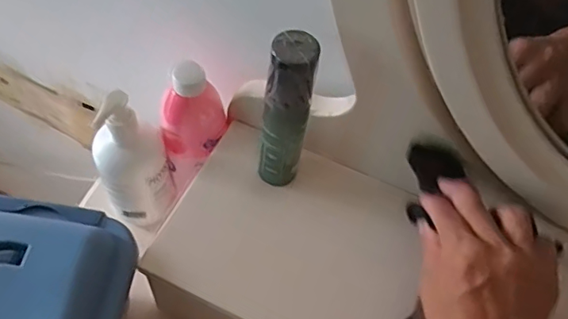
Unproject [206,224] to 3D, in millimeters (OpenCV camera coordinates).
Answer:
(-69, 59, 462)

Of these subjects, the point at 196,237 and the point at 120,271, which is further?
the point at 196,237

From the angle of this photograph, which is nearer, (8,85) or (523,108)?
(523,108)

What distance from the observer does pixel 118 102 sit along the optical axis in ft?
1.416

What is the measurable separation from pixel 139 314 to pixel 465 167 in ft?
1.123

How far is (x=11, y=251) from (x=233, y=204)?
182mm

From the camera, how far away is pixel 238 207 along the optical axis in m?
0.470

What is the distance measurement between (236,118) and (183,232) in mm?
126

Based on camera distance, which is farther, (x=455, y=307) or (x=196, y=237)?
(x=196, y=237)

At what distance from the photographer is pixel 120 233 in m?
0.428

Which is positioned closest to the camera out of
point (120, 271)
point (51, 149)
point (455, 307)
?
point (455, 307)

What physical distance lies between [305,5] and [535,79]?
3.647ft

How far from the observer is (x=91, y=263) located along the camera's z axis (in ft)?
1.294

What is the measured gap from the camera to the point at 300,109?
1.261 ft

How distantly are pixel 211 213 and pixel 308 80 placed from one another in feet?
0.552

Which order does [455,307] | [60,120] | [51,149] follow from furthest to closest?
[51,149], [60,120], [455,307]

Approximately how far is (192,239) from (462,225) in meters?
0.227

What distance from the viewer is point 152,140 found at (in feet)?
1.561

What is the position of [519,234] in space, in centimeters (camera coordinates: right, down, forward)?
(15.6, 5.0, 34.3)

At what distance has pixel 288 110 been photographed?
38.0 centimetres

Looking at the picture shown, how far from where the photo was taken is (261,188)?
474 millimetres

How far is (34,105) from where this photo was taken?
0.794m

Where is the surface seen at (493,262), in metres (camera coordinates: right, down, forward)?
(0.130, 0.064, 0.320)
